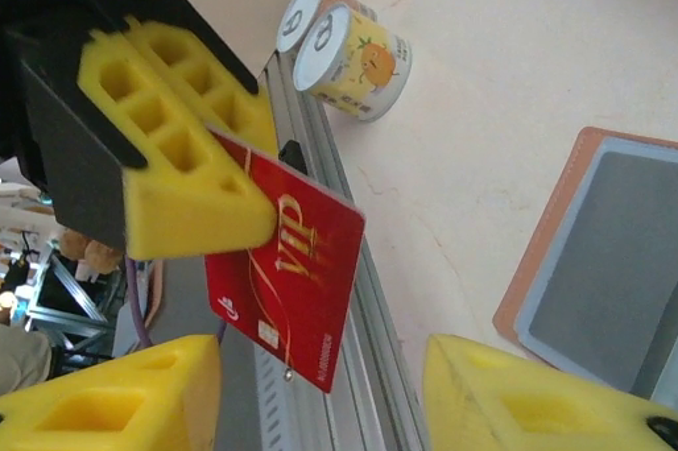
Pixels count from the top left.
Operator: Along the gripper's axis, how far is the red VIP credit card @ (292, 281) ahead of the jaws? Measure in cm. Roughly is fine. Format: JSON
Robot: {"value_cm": 5}
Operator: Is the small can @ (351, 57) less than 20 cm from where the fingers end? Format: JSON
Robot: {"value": false}
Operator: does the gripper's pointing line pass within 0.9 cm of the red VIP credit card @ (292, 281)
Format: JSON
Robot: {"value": false}
